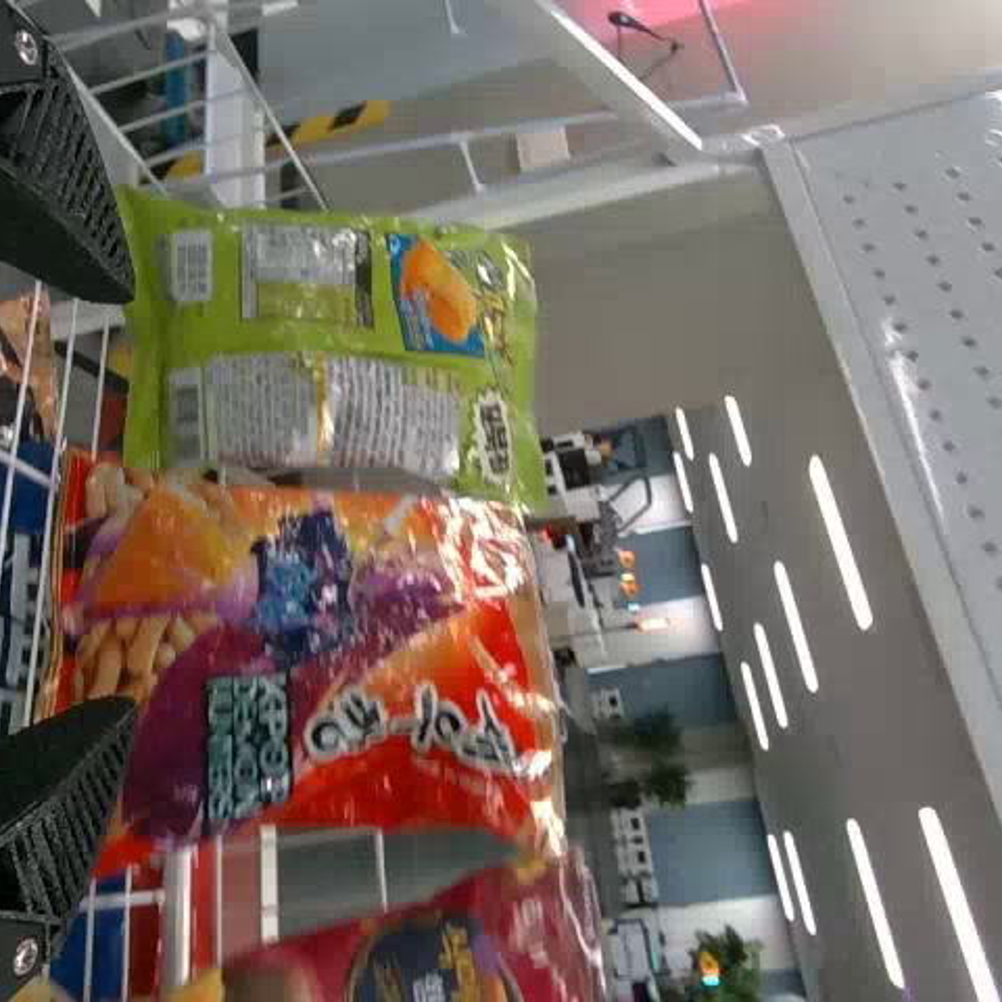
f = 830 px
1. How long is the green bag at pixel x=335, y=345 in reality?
21 centimeters, roughly.
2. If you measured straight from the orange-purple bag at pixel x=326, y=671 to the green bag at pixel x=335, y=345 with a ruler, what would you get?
Looks like 16 centimeters.
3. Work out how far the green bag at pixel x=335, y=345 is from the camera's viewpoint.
Around 40 centimeters.
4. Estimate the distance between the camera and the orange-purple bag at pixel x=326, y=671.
About 32 centimeters.
